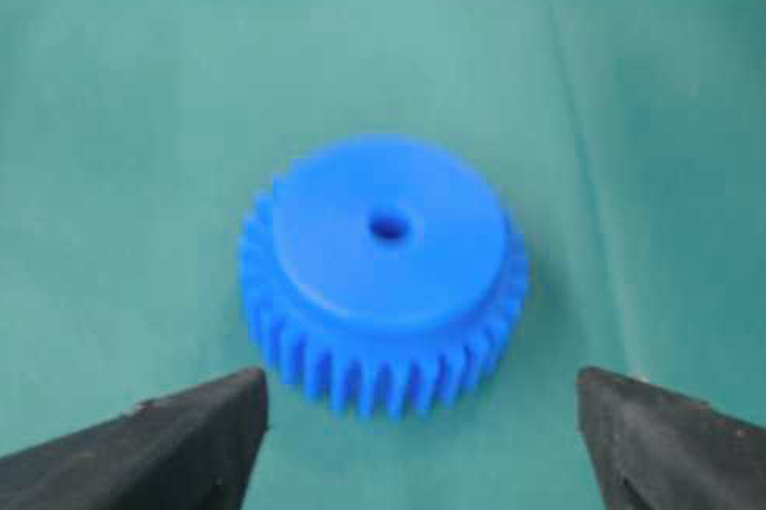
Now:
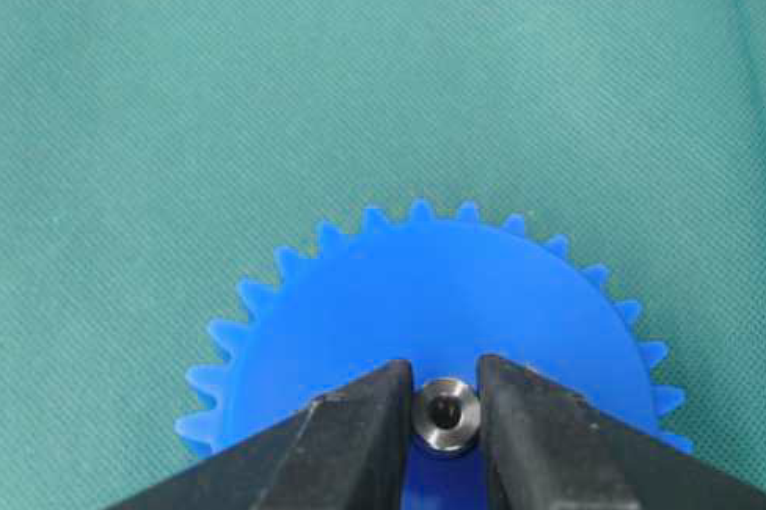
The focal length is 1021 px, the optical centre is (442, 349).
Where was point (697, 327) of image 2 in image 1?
[546, 227]
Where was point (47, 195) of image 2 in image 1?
[161, 150]
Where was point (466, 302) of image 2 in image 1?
[406, 169]
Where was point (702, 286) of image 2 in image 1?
[548, 206]
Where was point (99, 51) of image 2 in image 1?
[192, 79]
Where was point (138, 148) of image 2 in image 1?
[215, 128]
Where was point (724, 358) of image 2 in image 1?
[562, 243]
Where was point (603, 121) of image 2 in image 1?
[489, 121]
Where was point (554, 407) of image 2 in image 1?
on the gripper
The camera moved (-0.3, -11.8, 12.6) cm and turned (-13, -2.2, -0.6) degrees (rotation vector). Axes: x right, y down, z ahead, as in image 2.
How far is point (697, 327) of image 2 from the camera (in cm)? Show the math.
In image 1: (546, 227)
Lens distortion: small
Corrected for the turn = (546, 227) rotated by (13, 2.2, 0.6) degrees = (595, -19)
Shift in y = -19 - 327 = -346 px
Pixels from centre = -19 - 349 = -368 px
Depth = (focal length * move down - pixels from centre * move ahead) / shift = (1021 * (-11.8) - (-368) * 12.6) / (-346) = (-12047.8 - (-4636.8)) / (-346) = -7411 / (-346) = 21.4 cm
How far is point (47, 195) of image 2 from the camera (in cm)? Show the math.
In image 1: (161, 150)
Lens distortion: small
Corrected for the turn = (161, 150) rotated by (13, 2.2, 0.6) degrees = (187, -106)
Shift in y = -106 - 195 = -301 px
Pixels from centre = -106 - 349 = -455 px
Depth = (focal length * move down - pixels from centre * move ahead) / shift = (1021 * (-11.8) - (-455) * 12.6) / (-301) = (-12047.8 - (-5733)) / (-301) = -6314.8 / (-301) = 21.0 cm
